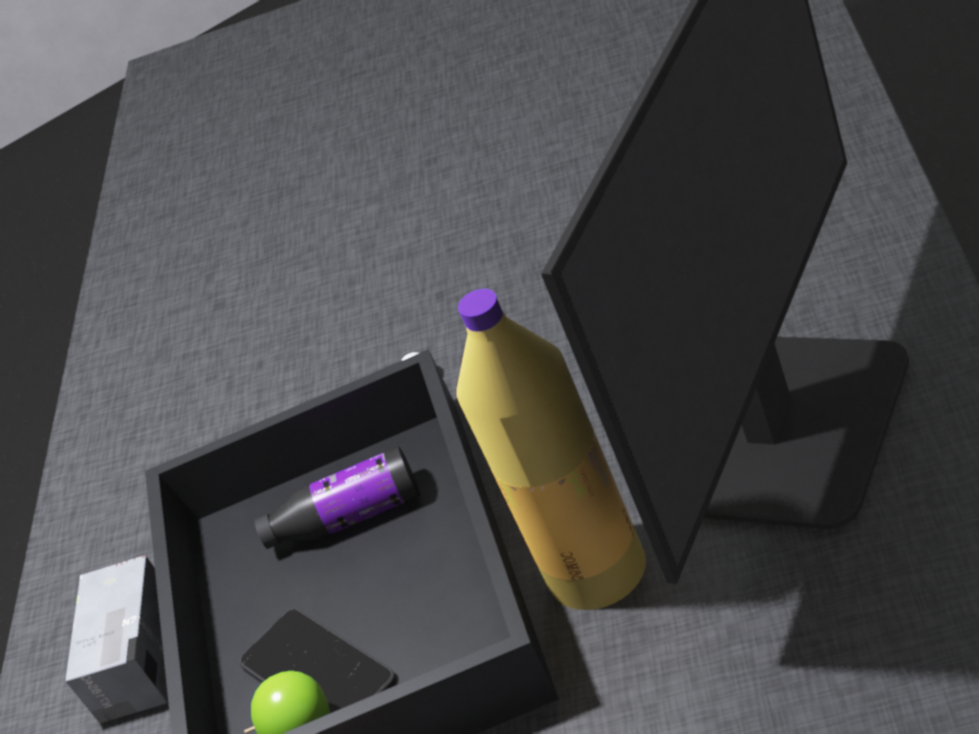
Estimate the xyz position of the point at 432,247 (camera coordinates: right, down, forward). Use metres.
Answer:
(-0.064, -0.134, 1.870)

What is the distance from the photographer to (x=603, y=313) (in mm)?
1133

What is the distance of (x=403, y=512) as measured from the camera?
1.563 meters

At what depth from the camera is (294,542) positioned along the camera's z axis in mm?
1583

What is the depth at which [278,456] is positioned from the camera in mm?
1631

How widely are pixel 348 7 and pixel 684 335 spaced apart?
127.2cm

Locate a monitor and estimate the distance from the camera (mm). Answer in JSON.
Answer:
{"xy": [720, 288], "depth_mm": 1310}

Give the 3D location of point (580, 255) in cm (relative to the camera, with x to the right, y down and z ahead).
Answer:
(6.0, -7.3, 110.0)

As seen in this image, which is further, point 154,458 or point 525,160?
point 525,160

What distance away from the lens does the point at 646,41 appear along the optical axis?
203.8cm

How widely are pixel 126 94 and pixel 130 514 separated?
35.65 inches

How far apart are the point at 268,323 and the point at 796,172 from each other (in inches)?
26.52

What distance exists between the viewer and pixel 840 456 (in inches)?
56.00

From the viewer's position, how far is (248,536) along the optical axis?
1.611 metres

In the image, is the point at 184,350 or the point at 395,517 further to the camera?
the point at 184,350

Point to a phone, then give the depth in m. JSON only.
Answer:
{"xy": [317, 659], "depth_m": 1.450}

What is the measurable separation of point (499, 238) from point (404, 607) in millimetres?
516

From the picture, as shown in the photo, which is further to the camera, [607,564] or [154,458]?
[154,458]

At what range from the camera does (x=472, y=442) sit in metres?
1.607
